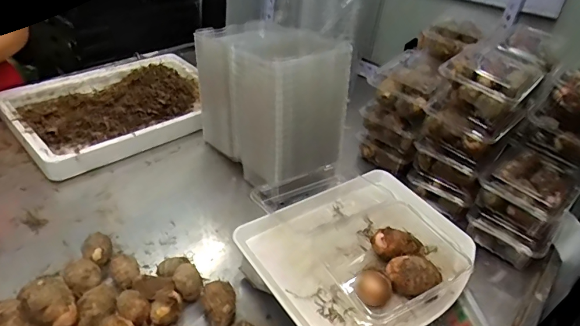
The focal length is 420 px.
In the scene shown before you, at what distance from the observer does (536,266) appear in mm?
716

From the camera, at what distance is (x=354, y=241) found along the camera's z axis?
1.946 ft

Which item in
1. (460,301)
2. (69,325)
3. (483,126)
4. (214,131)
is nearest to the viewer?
(69,325)

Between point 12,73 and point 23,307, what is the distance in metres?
0.74

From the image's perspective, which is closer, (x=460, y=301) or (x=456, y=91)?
(x=460, y=301)

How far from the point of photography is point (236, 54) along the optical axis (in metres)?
0.72

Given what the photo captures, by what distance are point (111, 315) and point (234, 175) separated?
1.277 ft

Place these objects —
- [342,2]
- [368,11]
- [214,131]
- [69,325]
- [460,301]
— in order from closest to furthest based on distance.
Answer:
[69,325] → [460,301] → [214,131] → [342,2] → [368,11]

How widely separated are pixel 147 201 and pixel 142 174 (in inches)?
3.23

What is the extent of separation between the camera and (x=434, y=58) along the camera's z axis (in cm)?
88.0

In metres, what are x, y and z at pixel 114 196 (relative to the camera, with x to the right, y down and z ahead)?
(-0.325, 0.062, 0.775)

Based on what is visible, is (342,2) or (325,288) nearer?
(325,288)

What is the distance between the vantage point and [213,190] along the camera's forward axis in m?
0.83

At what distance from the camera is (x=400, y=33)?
1.22 m

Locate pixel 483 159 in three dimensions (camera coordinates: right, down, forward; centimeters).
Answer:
(39.6, -0.7, 85.7)

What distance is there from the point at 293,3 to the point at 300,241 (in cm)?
74.4

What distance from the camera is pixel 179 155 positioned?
2.919 feet

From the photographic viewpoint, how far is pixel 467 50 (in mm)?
854

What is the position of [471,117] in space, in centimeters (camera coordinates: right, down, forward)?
(30.0, -7.4, 69.2)

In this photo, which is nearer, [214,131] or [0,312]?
[0,312]

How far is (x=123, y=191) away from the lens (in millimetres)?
787

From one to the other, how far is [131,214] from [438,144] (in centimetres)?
56.4

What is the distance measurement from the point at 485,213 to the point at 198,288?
1.639 ft
